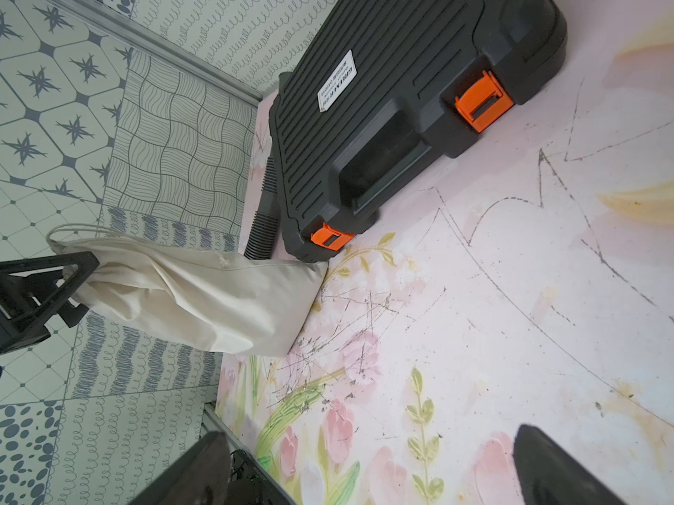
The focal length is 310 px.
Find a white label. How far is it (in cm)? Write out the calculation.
Pixel: (343, 74)
Opposite edges: (319, 106), (353, 61)
Span in pixels = √((353 - 319)² + (106 - 61)²) = 56 px
Actual span ≈ 6.7 cm
Depth = focal length × actual span / span in pixels = 310 × 6.7 / 56 = 37.1 cm
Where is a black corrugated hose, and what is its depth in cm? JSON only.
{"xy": [267, 222], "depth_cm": 58.5}
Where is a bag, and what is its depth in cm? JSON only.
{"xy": [214, 300], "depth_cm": 41.0}
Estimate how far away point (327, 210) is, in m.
0.373
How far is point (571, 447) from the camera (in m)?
0.236
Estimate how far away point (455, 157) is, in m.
0.342
